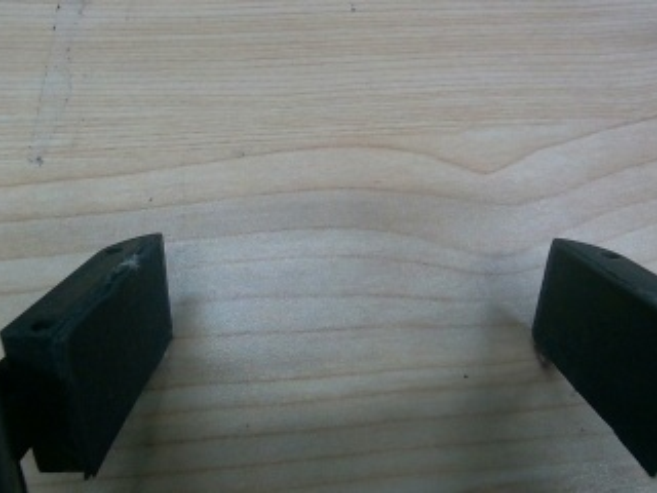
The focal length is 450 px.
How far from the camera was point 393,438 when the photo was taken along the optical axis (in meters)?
0.093

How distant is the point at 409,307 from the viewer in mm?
106

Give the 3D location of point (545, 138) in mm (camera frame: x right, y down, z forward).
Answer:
(61, -31, 128)

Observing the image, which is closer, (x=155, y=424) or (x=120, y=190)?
(x=155, y=424)

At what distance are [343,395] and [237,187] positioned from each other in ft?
0.194

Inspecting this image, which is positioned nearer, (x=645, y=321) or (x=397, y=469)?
(x=645, y=321)

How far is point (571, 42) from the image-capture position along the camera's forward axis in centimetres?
14.5

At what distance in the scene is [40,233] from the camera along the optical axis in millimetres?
110

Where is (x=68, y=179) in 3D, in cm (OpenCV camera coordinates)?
(-7.0, -1.8, 11.7)

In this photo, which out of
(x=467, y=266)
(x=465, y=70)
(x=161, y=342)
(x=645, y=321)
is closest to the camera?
(x=645, y=321)

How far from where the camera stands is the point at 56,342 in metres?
0.056

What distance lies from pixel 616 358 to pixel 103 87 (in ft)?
0.471

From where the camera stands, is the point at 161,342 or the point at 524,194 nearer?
the point at 161,342

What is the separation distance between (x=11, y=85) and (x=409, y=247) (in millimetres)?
128

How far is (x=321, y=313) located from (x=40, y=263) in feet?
0.231

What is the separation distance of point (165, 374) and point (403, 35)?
0.123 metres

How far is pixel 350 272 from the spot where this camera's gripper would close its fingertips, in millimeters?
5

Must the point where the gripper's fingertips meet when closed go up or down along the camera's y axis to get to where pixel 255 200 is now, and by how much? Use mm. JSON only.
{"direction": "up", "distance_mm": 20}

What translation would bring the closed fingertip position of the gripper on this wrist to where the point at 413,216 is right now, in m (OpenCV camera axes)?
(0.016, -0.015, 0.002)

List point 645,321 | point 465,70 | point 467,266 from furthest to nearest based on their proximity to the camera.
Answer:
1. point 465,70
2. point 467,266
3. point 645,321

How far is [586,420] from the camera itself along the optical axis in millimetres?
96

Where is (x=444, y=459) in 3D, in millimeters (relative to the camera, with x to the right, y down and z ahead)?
(24, 44, 92)

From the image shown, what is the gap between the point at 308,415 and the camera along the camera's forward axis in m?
0.095

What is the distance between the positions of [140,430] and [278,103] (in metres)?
0.093

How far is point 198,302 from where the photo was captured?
10.4 cm

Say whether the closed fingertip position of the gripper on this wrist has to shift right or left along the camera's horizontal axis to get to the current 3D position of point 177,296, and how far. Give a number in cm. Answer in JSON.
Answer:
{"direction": "left", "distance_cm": 4.1}

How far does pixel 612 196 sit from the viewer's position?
4.73 inches
